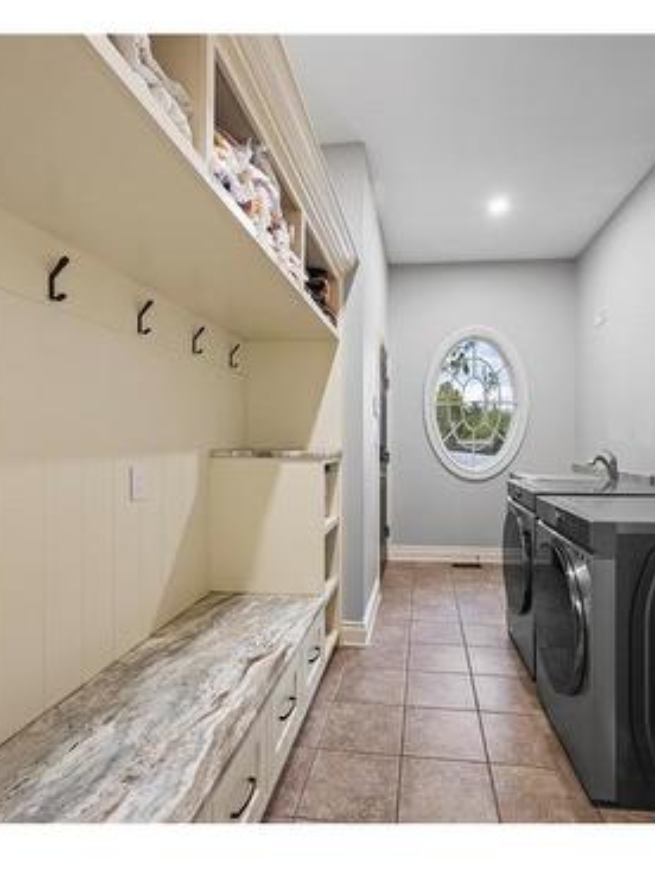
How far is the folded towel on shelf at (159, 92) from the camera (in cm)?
82.7
